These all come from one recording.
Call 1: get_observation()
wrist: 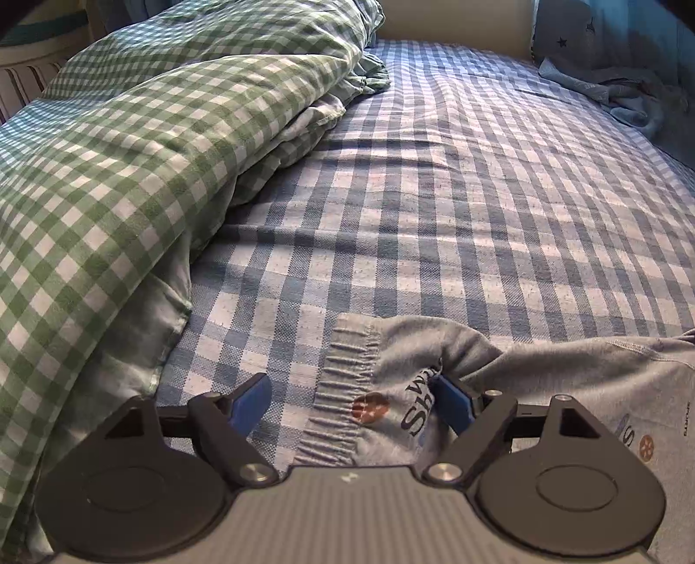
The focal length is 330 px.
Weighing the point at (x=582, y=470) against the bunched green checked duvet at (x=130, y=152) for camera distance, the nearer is the point at (x=582, y=470).
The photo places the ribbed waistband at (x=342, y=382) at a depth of 0.145m.
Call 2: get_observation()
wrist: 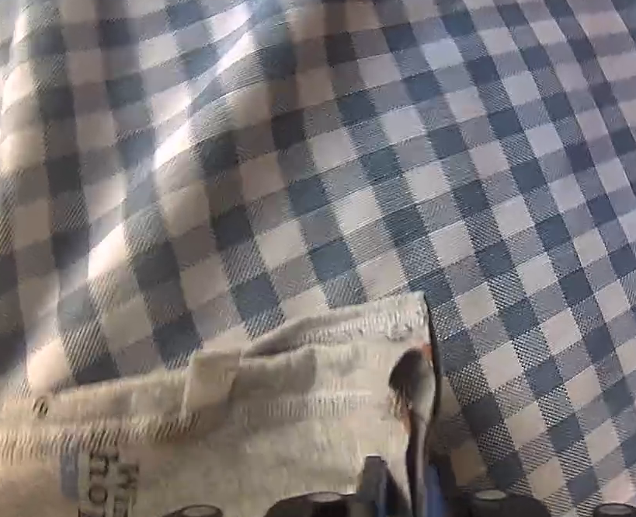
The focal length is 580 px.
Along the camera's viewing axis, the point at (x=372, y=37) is 0.223m out.
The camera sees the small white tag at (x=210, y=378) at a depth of 0.174m.
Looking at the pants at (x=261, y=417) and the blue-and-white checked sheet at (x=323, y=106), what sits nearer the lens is the pants.
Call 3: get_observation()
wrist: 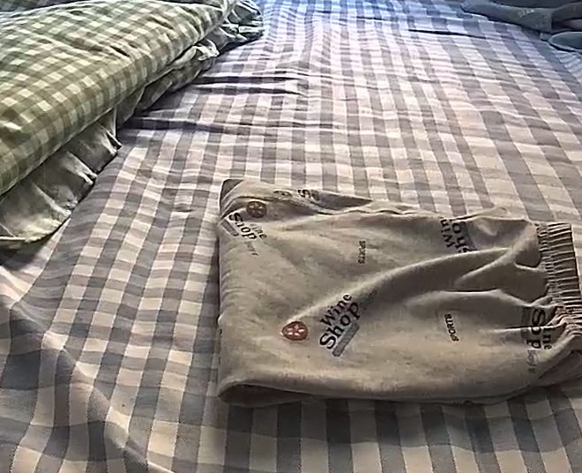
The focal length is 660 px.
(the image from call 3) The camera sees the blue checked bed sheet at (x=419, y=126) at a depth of 0.749m.
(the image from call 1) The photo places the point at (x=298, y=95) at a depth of 0.231m.
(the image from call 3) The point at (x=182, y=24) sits 0.758m from the camera.
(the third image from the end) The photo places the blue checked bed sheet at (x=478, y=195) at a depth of 0.259m.
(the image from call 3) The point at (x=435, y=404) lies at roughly 0.396m from the camera.
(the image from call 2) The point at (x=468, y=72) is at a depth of 0.236m.
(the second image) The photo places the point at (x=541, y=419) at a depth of 0.210m.
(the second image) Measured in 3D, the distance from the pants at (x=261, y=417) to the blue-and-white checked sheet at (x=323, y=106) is 0.115m.
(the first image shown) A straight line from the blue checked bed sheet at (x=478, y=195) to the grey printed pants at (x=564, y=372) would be 0.175m long.
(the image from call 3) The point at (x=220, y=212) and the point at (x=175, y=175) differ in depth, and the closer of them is the point at (x=220, y=212).
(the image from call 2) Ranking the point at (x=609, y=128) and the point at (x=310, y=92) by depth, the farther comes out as the point at (x=609, y=128).
